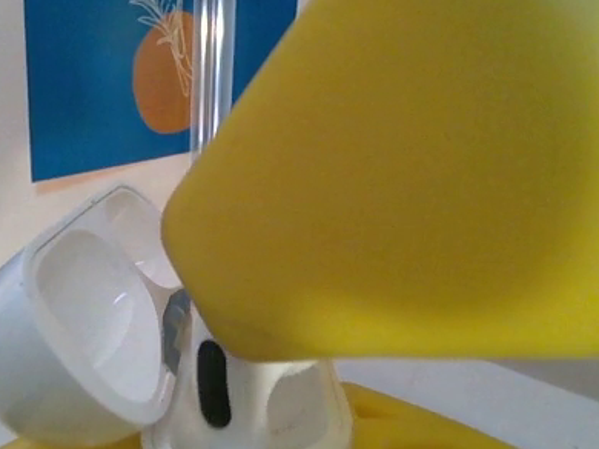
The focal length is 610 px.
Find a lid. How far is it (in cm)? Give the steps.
Position in the image: (79, 325)
Endpoints: (35, 239), (138, 430)
Apparent size = sqrt((138 - 35)**2 + (430 - 239)**2) = 217 px
True size ~ 2.2 cm
Distance from the camera = focal length * true size / apparent size = 610 * 2.2 / 217 = 6.2 cm
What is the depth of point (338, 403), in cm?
6.1
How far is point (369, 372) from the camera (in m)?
0.565
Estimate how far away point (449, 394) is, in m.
0.538
